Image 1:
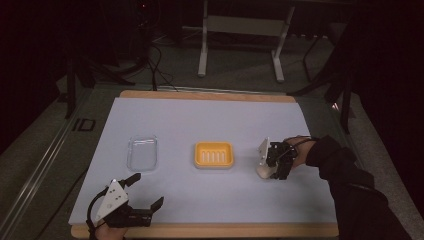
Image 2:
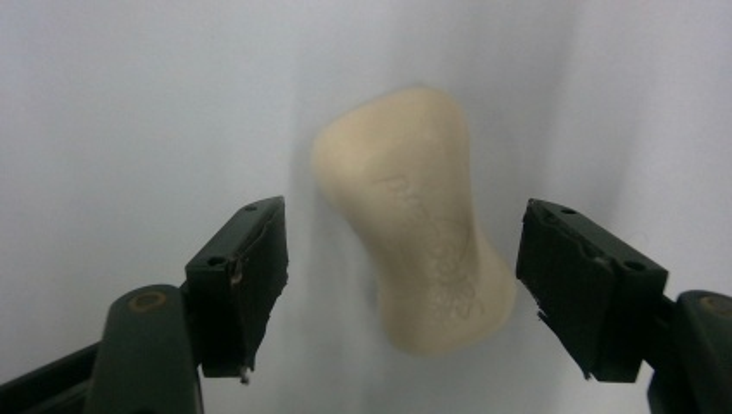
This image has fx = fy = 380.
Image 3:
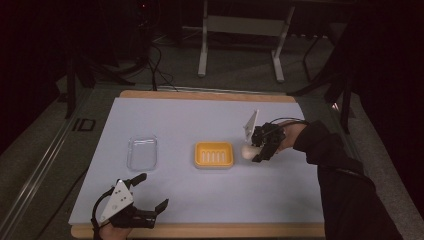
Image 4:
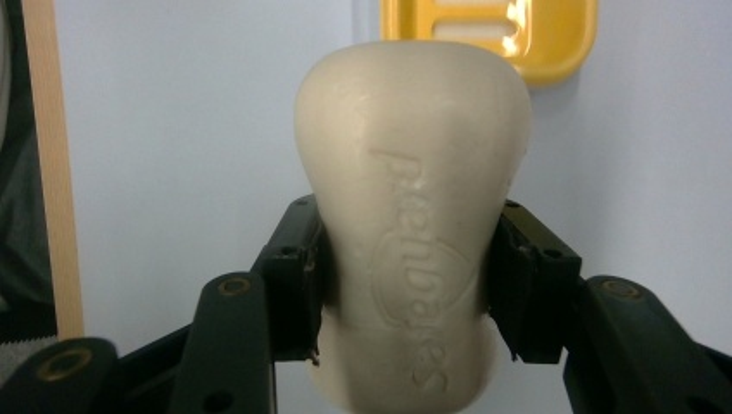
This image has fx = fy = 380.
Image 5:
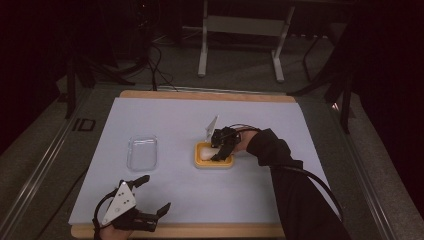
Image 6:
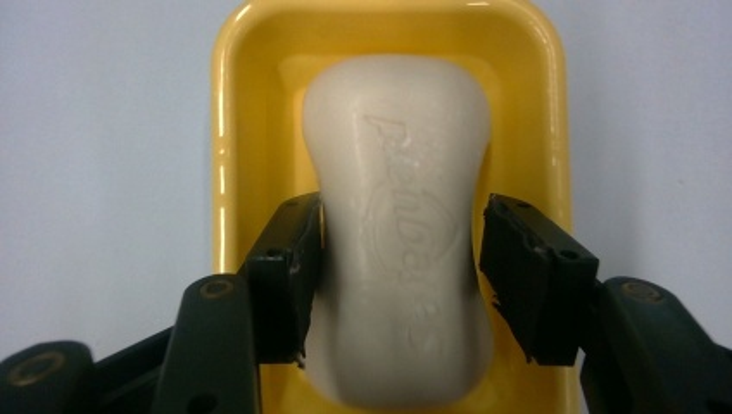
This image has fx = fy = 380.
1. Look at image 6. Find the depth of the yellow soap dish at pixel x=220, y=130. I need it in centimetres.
9.7 centimetres from the camera.
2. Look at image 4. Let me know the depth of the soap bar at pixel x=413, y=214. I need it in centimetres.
Roughly 6.5 centimetres from the viewpoint.
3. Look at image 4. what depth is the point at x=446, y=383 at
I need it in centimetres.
About 7.7 centimetres from the camera.
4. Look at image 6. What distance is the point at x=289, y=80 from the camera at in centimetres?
Its depth is about 11.6 centimetres.
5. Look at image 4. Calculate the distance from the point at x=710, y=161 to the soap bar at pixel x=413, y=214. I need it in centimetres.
Estimated: 23.3 centimetres.
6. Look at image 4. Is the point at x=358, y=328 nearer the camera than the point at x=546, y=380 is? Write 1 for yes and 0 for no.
1
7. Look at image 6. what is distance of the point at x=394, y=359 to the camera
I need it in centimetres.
About 7.6 centimetres.
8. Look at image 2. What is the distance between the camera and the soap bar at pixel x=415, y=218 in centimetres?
The camera is 11.5 centimetres from the soap bar at pixel x=415, y=218.
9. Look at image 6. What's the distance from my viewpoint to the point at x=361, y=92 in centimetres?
Somewhere near 7.6 centimetres.
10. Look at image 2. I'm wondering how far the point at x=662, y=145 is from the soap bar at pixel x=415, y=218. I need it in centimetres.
My estimate is 11.4 centimetres.
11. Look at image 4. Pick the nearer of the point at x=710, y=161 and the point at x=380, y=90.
The point at x=380, y=90 is nearer.
